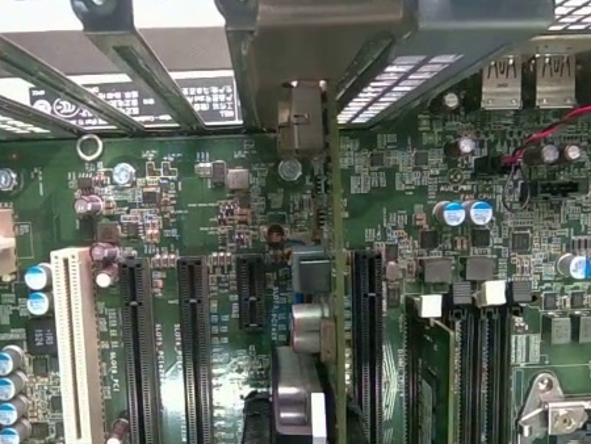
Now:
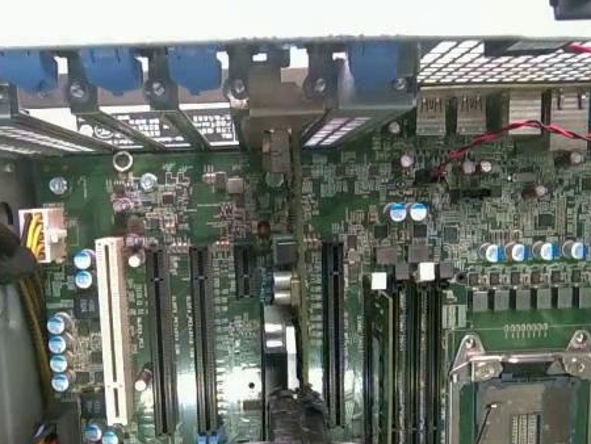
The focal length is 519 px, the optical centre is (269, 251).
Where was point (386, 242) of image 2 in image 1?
[437, 253]
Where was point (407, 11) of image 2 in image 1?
out of view
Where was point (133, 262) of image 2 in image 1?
[102, 280]
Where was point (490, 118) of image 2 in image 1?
[580, 87]
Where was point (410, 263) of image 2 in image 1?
[470, 281]
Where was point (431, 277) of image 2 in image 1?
[501, 300]
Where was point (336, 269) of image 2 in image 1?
[373, 290]
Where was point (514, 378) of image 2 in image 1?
out of view
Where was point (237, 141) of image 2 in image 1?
[240, 119]
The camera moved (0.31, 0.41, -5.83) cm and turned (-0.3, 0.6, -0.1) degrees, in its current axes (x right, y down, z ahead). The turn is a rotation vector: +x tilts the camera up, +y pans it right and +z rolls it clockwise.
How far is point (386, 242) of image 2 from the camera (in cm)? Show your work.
Same point in image 1: (437, 253)
Lens distortion: small
Without the rotation = (437, 253) rotated by (0.3, -0.6, 0.1) degrees = (431, 251)
Shift in x = 431 - 386 = 45 px
Pixels from centre = 431 - 269 = 162 px
Depth = (focal length * move right - pixels from centre * move ahead) / shift = (519 * 0.31 - 162 * (-5.83)) / 45 = (160.89 - (-944.46)) / 45 = 1105.35 / 45 = 24.6 cm
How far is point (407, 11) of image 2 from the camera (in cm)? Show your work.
Same point in image 1: out of view, so can't triangulate
Estimated depth: about 8.9 cm
